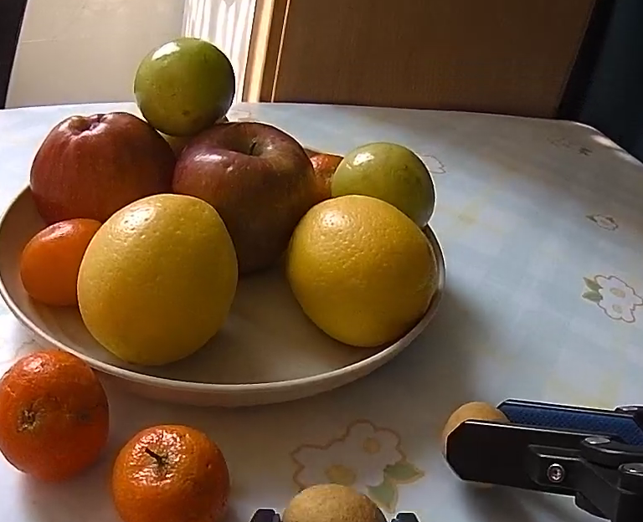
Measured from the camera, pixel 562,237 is 37.6 cm away.
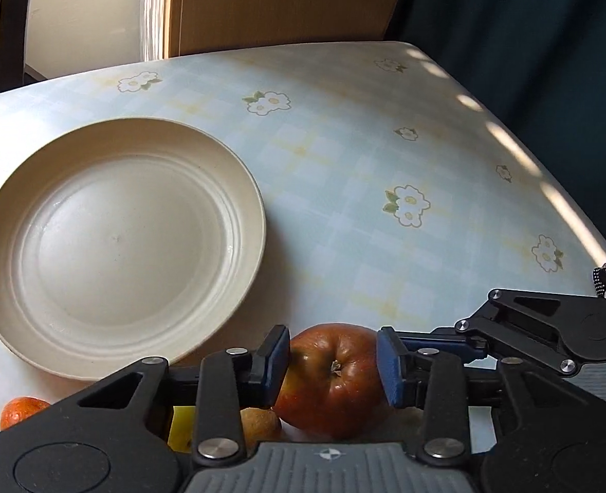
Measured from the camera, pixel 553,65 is 38.6 cm away.
